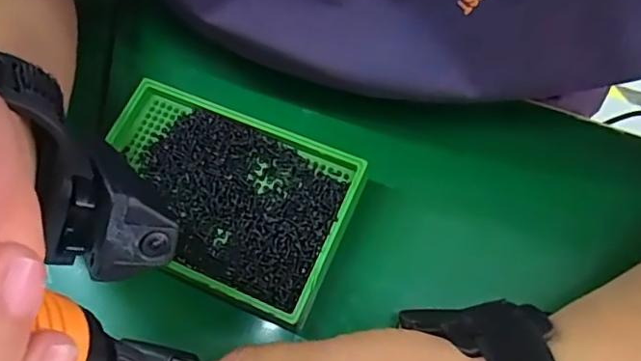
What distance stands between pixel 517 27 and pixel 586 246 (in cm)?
13.2

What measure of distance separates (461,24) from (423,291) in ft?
0.450

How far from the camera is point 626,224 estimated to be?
30.0 centimetres

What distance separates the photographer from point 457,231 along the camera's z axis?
1.023ft

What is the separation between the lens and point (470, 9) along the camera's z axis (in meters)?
0.243

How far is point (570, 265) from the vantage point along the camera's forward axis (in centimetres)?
29.8

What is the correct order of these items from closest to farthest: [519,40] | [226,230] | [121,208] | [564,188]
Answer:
[121,208] → [519,40] → [226,230] → [564,188]

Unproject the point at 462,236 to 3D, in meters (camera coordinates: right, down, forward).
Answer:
(0.078, 0.031, 0.310)

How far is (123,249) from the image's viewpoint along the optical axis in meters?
0.189

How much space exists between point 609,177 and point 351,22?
16.7 centimetres

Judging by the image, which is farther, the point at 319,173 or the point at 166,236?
the point at 319,173

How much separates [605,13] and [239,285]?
0.194 meters

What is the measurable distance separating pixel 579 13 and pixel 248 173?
0.558 feet

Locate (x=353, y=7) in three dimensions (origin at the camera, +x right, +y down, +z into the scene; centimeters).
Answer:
(1.5, -8.3, 26.6)

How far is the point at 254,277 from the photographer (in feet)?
0.891

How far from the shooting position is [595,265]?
0.972 feet

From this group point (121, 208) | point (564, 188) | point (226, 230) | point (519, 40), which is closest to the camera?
point (121, 208)

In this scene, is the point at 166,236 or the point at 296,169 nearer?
the point at 166,236

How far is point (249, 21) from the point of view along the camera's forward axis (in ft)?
0.910

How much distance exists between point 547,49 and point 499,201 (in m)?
0.104

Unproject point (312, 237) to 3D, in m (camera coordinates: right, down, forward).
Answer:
(-0.004, 0.028, 0.274)

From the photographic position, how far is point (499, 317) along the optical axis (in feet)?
0.678
